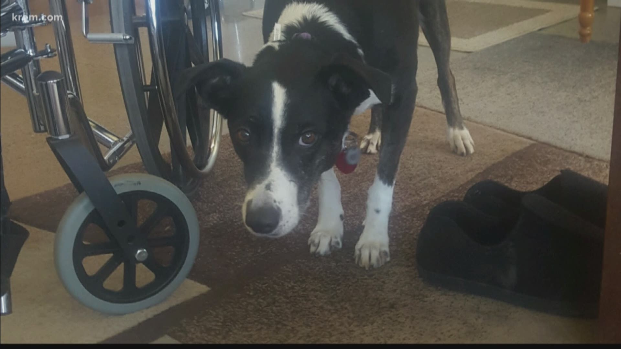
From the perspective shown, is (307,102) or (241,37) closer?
(307,102)

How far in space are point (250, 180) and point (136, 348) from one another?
0.34 meters

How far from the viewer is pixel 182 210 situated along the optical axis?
109 centimetres

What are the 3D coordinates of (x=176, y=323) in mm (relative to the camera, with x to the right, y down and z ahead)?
(-222, 247, 1015)

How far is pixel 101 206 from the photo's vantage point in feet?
3.24

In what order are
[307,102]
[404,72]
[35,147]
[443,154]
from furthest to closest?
[443,154]
[404,72]
[307,102]
[35,147]

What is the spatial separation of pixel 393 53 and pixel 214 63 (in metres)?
0.41

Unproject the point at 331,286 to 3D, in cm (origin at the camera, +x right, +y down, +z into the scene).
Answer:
(4, 22, 119)

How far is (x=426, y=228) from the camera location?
48.6 inches

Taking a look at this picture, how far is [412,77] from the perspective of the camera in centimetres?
137

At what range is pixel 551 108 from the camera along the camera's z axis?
183 centimetres

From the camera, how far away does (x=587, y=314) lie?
1.02 m

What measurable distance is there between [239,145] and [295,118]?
0.13 m

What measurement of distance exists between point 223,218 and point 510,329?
2.05 ft

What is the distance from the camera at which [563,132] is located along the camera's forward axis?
68.1 inches

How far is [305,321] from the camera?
1077 millimetres

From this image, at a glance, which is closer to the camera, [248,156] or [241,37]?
[248,156]

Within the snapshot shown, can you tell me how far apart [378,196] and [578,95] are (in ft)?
2.86

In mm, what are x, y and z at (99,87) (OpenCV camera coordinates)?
(-387, -160, 1122)

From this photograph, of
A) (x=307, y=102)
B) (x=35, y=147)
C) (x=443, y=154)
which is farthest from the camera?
(x=443, y=154)

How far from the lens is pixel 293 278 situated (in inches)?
47.9

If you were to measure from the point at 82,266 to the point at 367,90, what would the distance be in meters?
0.59

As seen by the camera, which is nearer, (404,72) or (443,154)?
(404,72)
